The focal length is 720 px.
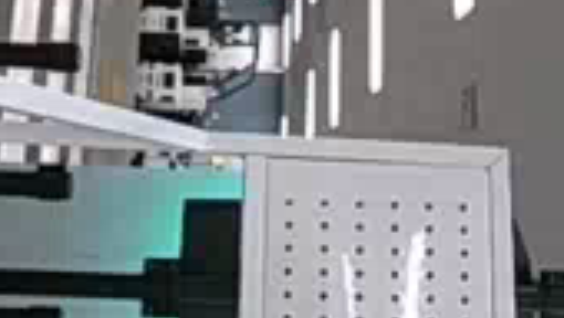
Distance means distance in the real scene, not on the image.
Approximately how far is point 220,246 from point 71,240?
89.9 cm

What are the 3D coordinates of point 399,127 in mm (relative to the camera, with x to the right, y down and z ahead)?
(882, -252, 5585)

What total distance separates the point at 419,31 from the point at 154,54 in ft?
15.55

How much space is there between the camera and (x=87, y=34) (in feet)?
20.53

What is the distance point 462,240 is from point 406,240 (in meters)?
0.04

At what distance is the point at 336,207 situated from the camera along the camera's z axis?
52.3 centimetres

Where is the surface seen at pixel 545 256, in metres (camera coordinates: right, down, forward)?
(1.140, 0.417, 3.301)

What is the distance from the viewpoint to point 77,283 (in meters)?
1.38

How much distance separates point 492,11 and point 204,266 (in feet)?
10.16

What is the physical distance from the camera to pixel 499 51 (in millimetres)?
3942

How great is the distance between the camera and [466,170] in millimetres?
541

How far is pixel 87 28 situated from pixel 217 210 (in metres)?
5.12

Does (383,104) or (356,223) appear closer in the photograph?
(356,223)

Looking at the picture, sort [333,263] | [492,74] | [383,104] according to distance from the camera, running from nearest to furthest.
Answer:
[333,263]
[492,74]
[383,104]

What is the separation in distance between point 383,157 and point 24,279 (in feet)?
3.43

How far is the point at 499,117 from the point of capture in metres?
3.89

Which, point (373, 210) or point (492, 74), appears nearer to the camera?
point (373, 210)

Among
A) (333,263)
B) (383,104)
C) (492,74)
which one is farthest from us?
(383,104)

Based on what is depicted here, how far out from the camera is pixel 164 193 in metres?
2.25

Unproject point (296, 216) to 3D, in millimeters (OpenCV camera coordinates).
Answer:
(9, 40, 519)

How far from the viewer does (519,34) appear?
3711 mm

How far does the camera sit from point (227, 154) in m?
0.51
